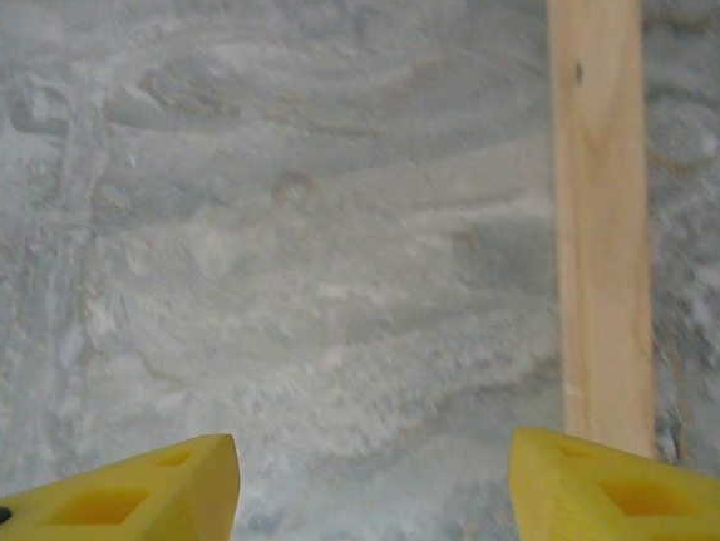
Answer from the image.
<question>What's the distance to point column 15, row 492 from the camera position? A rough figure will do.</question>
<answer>Depth: 7 in.</answer>
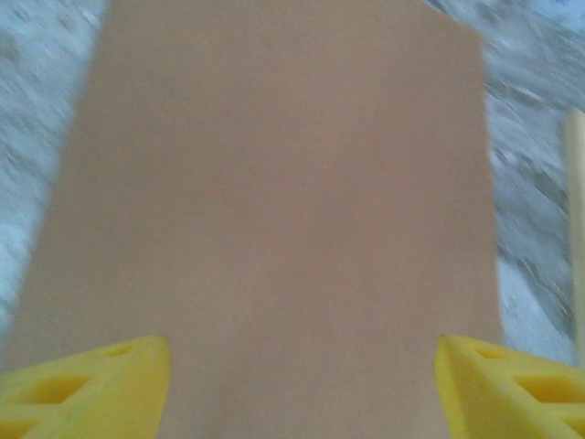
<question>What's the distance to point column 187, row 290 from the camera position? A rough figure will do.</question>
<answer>Depth: 7 in.</answer>
